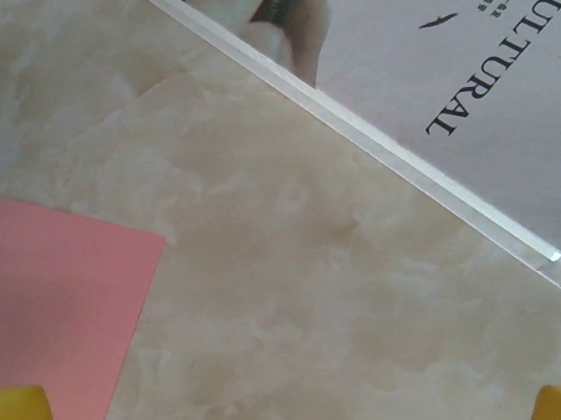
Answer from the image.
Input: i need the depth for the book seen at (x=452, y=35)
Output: ~16.5 centimetres.
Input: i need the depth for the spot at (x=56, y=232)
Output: ~26.1 centimetres.
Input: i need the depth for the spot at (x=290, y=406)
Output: ~18.6 centimetres.
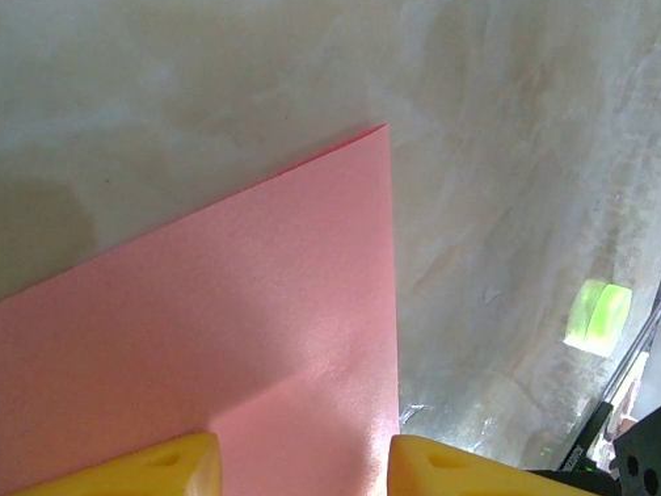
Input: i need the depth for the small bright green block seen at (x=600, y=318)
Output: ~32.9 centimetres.
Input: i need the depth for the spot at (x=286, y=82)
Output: ~8.4 centimetres.
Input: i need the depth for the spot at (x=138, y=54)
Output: ~6.4 centimetres.
